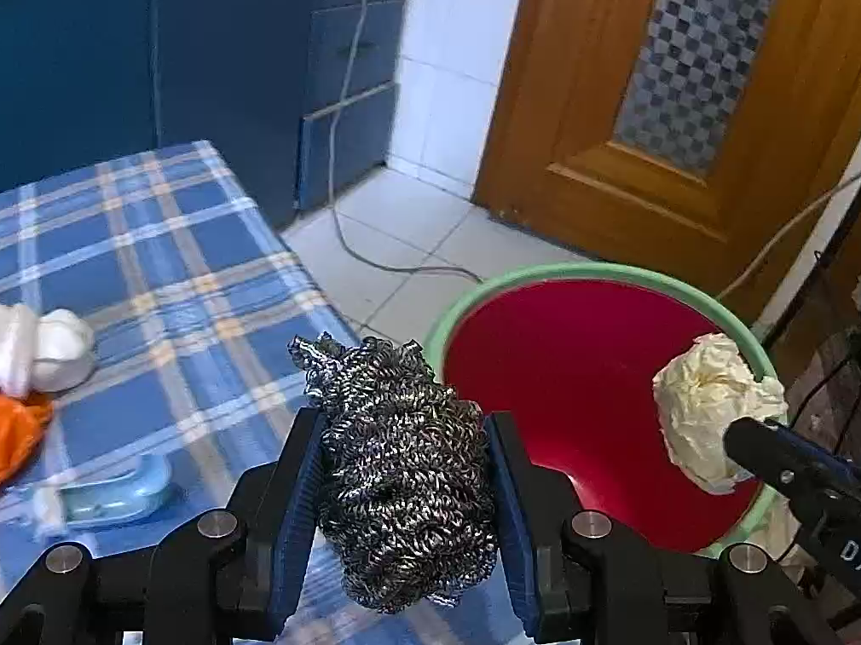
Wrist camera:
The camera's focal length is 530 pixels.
(1) If the steel wool scourer at pixel (x=405, y=463) is ranked as more distant from the camera than the paper ball at pixel (x=713, y=395), is that ranking wrong or correct?
Solution: Wrong.
(2) Mirror the photo across its vertical centre line. From the steel wool scourer at pixel (x=405, y=463), which way is the paper ball at pixel (x=713, y=395) now, right or left?
Solution: Left.
(3) Suppose the paper ball at pixel (x=713, y=395) gets carried past the steel wool scourer at pixel (x=405, y=463) to its far side. Would it go left or right across the image?
Solution: Left.
